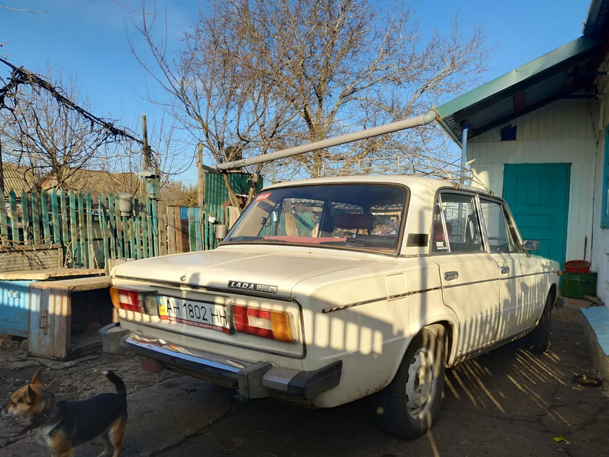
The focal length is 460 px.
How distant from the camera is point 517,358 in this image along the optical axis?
5.17 meters

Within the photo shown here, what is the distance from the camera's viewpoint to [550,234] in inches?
336

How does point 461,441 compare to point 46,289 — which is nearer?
point 461,441

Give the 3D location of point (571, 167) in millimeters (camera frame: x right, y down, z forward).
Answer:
(4823, -1100, 8361)

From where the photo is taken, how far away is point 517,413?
3.64 metres

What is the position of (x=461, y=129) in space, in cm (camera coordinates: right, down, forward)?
(289, -183, 850)

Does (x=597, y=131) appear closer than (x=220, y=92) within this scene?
Yes

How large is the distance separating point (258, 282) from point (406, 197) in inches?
53.0

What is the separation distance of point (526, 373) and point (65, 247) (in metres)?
6.43

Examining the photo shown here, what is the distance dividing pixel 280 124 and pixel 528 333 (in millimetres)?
9773

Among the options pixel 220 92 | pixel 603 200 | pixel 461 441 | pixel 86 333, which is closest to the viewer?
pixel 461 441

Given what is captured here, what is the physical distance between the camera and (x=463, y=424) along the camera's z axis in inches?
134

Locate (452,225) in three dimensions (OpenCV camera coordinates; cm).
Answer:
(118, -2, 368)

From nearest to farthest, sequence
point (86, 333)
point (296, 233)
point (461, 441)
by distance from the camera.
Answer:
1. point (461, 441)
2. point (296, 233)
3. point (86, 333)

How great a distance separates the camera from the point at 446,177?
4.06 metres

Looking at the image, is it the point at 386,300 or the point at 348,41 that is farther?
the point at 348,41

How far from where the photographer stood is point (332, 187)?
12.1 feet

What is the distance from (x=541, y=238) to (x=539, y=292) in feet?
14.1

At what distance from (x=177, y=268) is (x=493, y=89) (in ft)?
18.6

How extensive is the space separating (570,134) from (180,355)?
8317 mm

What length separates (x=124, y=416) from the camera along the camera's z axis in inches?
113

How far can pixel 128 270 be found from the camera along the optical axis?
3.21 meters

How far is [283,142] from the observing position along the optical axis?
14.0 meters
